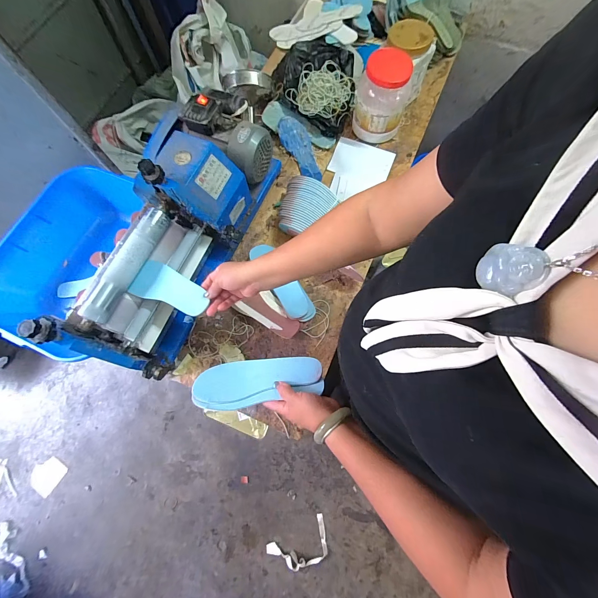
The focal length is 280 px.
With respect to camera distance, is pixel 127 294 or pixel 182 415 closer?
pixel 127 294

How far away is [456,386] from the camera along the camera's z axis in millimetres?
175

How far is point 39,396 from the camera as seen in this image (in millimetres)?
1365

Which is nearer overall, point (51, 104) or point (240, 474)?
point (51, 104)

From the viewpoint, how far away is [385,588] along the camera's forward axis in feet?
3.65

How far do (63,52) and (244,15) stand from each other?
788 mm

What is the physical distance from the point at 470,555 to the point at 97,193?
136.3 centimetres

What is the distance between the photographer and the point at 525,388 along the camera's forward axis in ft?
0.49

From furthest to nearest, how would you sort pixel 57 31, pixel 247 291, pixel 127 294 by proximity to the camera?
1. pixel 57 31
2. pixel 127 294
3. pixel 247 291

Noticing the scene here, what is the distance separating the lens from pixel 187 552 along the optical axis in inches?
45.56

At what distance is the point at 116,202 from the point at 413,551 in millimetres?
1331

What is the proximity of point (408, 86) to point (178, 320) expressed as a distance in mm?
838

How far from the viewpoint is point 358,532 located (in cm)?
116.4

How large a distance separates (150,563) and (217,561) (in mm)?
284

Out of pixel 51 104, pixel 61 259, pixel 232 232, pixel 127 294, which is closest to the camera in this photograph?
pixel 127 294

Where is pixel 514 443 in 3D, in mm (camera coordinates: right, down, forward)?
(108, 72, 142)

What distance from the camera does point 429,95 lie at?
0.92 meters

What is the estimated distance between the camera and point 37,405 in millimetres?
1355

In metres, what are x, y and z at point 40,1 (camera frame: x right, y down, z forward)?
(-1.095, -1.260, 1.198)

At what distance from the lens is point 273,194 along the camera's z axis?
0.83m

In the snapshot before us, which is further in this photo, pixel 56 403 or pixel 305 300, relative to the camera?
pixel 56 403

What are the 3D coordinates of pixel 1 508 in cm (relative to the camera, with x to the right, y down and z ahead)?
(-129.0, 90.6, 122.6)

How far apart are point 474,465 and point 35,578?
187.7 cm
